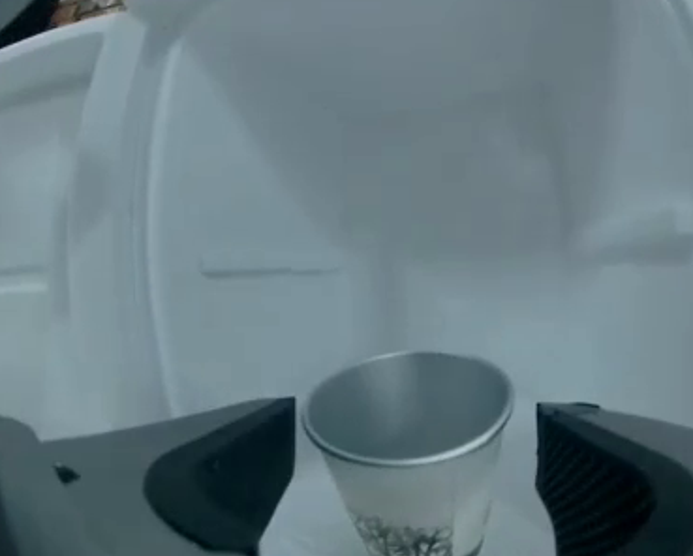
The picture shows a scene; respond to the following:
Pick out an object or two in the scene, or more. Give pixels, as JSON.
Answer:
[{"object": "cup", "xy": [408, 491]}]

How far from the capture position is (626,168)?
0.170 metres

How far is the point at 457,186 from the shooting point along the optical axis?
0.972 feet

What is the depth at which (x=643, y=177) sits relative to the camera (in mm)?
159

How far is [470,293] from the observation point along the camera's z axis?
301 mm

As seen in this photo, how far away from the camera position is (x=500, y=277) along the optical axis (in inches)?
10.96

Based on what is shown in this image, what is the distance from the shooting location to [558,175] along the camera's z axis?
8.81 inches
